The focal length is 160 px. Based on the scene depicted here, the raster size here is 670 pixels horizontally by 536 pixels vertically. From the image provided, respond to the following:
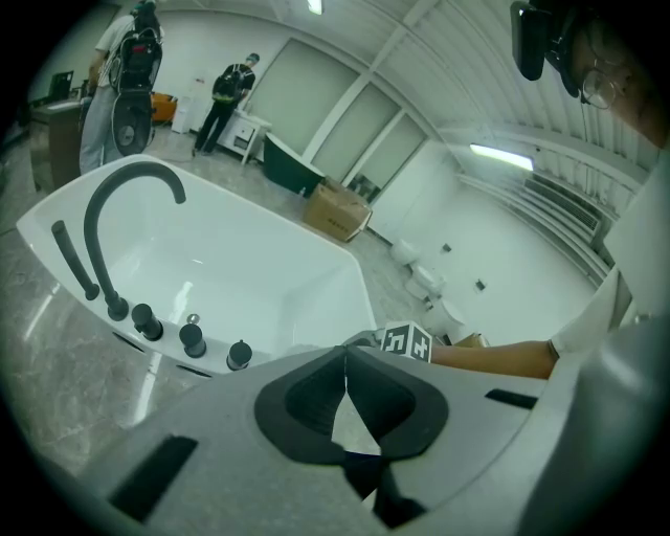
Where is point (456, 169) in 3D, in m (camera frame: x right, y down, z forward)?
(2.892, -2.475, 3.050)

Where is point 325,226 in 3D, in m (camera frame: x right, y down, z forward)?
(-0.228, -0.599, 2.240)

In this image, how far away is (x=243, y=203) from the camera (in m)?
0.68

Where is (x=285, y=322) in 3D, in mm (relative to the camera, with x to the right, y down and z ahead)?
(-331, 328, 888)

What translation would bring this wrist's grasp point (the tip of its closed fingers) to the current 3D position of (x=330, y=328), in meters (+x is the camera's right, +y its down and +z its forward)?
(-0.063, 0.259, 0.680)

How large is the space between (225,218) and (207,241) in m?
0.18

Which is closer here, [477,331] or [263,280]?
[263,280]

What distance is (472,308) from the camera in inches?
89.25

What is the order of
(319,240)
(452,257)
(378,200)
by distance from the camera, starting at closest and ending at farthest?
(319,240)
(452,257)
(378,200)

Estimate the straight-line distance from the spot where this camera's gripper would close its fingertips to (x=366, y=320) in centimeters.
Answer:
61.2

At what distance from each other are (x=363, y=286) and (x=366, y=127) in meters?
3.49

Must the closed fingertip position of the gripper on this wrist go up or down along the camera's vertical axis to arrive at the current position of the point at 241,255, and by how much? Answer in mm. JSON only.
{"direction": "up", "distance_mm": 122}

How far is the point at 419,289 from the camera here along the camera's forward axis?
2.81 m

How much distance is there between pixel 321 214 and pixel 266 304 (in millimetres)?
1557

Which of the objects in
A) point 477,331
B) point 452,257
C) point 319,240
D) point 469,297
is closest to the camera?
point 319,240

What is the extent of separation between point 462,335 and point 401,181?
3393 millimetres

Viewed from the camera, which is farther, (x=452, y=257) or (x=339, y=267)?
(x=452, y=257)

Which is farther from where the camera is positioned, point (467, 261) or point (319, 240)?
point (467, 261)

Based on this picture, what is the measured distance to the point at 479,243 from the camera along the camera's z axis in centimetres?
252.9

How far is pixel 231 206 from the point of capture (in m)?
0.67

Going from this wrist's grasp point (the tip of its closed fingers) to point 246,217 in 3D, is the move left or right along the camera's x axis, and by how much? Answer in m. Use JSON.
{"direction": "left", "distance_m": 0.488}

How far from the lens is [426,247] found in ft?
11.86

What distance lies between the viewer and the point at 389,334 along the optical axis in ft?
0.84

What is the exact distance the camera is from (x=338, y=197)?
7.377 ft

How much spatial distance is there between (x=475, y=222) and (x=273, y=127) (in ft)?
15.03

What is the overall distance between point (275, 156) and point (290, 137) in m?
0.88

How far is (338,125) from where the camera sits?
2.53 m
